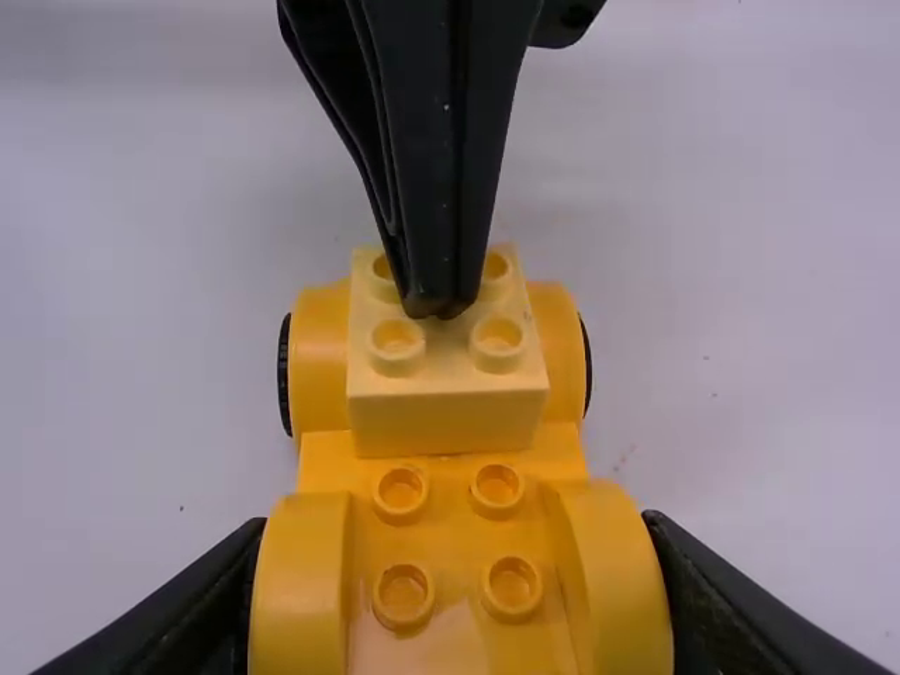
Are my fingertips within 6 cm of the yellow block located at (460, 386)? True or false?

True

